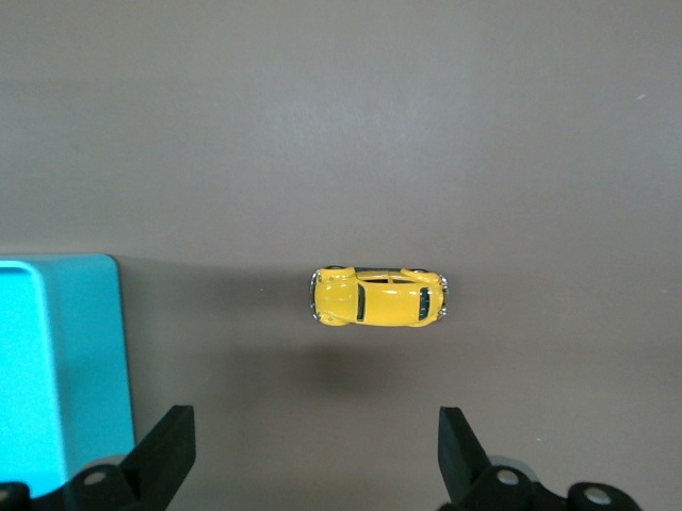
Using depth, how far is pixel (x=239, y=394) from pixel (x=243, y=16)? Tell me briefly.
Best guess: 31.0cm.
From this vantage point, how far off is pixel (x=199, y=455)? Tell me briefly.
37.3cm or so.
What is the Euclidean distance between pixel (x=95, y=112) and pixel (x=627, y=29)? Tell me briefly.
They're about 42.3cm apart.
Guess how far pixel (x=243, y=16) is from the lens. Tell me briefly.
Roughly 31.5cm from the viewpoint.
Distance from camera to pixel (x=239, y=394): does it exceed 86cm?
no
